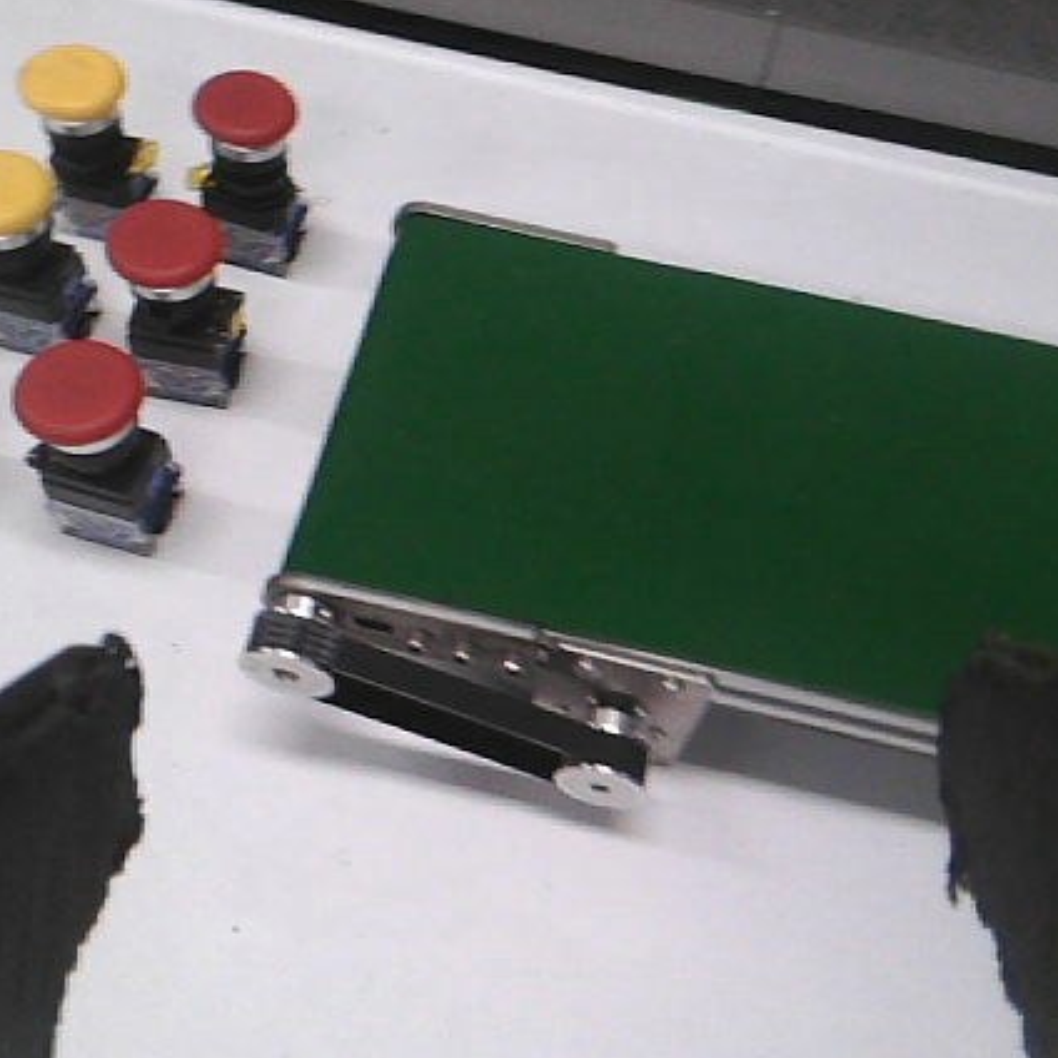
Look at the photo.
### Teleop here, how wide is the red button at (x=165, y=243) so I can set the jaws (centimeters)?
3.7 cm

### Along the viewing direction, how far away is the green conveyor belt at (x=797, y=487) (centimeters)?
39.1 cm

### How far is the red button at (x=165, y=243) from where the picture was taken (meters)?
0.412 m

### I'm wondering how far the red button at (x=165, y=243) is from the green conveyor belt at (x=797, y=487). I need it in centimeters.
22.3 cm

